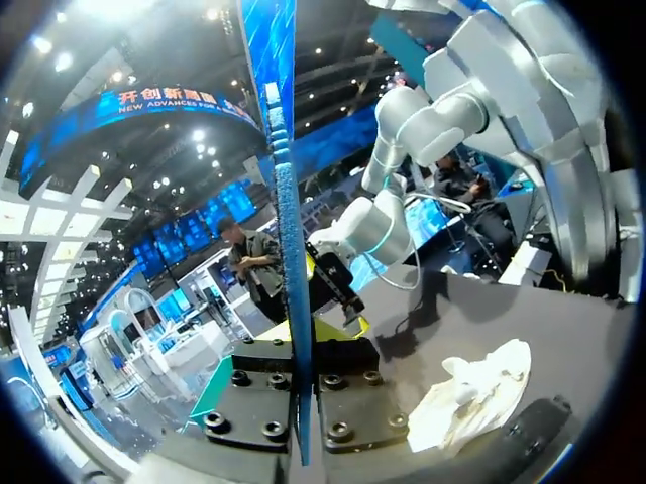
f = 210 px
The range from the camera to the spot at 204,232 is 5.71 m.
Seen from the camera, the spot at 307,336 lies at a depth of 0.08 m.
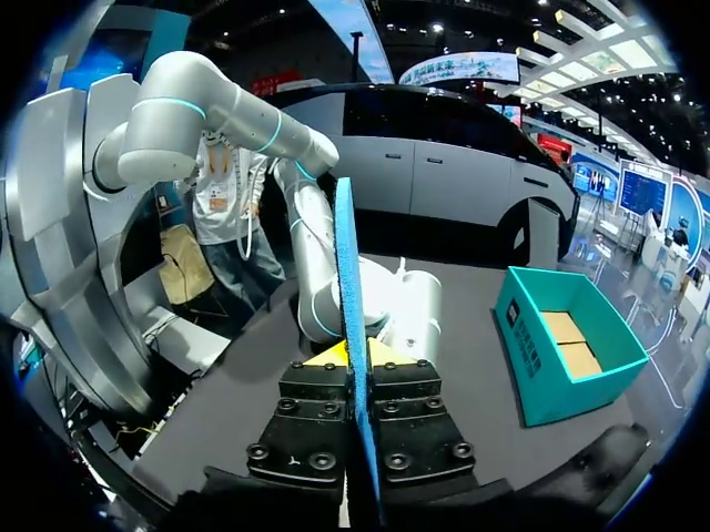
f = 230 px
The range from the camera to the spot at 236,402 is 0.31 m.
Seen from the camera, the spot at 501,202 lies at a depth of 2.17 m.
